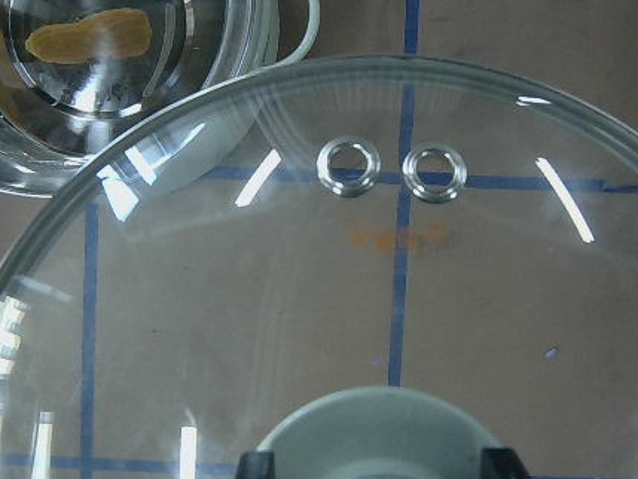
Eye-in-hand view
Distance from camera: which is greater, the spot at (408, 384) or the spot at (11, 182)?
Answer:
The spot at (408, 384).
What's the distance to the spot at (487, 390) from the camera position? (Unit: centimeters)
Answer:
52.2cm.
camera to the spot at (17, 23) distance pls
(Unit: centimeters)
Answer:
47.5cm.
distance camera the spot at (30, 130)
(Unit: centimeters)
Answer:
47.6cm.
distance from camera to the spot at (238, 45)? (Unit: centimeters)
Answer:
39.7cm.
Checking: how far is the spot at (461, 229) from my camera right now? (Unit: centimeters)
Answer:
50.9cm.
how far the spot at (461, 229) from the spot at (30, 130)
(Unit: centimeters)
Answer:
31.4cm.
